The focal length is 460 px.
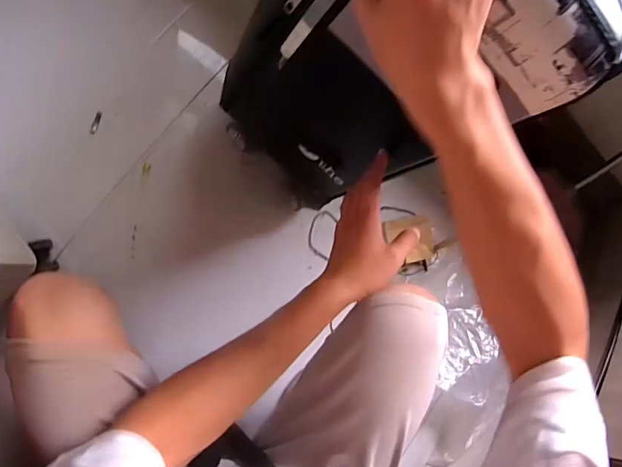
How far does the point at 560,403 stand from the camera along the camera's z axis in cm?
27.0

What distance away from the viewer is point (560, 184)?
0.986 m

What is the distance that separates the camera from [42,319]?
345mm

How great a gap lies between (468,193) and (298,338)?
0.218 metres

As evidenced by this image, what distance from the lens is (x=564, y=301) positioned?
29.0 centimetres

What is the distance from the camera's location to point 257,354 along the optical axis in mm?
420

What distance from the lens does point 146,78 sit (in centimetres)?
78.3

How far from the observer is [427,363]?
1.678 ft

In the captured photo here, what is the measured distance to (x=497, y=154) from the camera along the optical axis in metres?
0.270

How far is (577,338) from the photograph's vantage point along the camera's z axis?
0.992ft

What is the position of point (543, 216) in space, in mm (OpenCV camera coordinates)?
(159, -7, 285)

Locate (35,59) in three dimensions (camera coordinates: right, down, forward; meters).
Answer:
(-0.510, -0.311, 0.693)

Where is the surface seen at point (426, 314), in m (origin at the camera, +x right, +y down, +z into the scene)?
(0.131, 0.093, 0.501)

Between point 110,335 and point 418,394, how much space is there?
0.351 metres

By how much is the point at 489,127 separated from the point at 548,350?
0.171m
